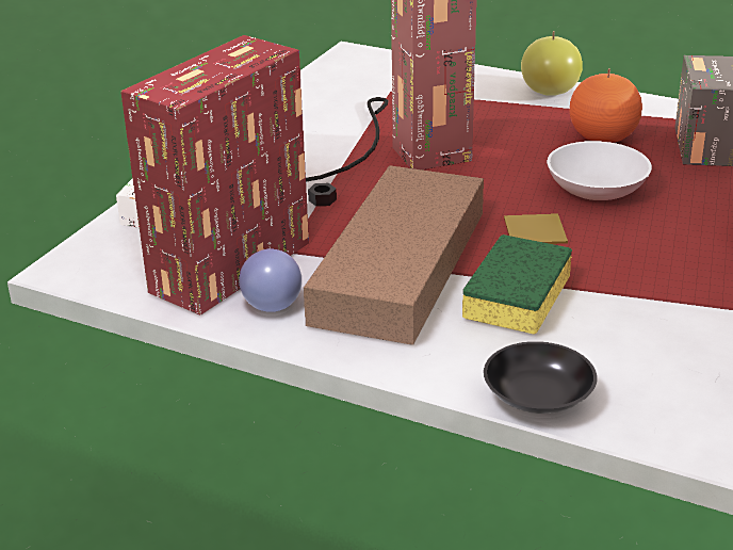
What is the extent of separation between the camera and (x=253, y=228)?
1146 millimetres

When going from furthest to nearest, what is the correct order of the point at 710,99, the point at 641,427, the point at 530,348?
the point at 710,99
the point at 530,348
the point at 641,427

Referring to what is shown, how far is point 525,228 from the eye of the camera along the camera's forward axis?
124.0 centimetres

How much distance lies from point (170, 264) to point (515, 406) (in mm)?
342

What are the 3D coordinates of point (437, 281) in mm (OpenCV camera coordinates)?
(64, 6, 1125)

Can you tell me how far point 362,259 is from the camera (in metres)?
1.12

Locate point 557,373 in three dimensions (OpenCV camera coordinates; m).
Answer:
(0.160, 0.082, 1.033)

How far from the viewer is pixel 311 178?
1339mm

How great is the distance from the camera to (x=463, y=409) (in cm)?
100.3

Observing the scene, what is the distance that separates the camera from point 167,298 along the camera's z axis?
114.1 cm

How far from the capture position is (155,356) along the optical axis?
2.23 m

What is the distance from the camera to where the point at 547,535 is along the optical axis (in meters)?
1.82

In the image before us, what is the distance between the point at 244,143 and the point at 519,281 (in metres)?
0.27

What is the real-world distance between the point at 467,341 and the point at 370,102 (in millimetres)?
505

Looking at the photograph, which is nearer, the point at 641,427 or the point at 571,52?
the point at 641,427

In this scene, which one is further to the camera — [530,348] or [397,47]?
[397,47]

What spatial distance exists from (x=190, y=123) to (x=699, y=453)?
48.8cm

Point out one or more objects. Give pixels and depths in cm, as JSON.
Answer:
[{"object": "ball", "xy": [270, 280], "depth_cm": 109.5}, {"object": "bowl", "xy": [599, 170], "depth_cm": 133.8}, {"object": "nut", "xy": [322, 194], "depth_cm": 128.7}, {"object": "box", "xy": [394, 255], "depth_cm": 112.4}]
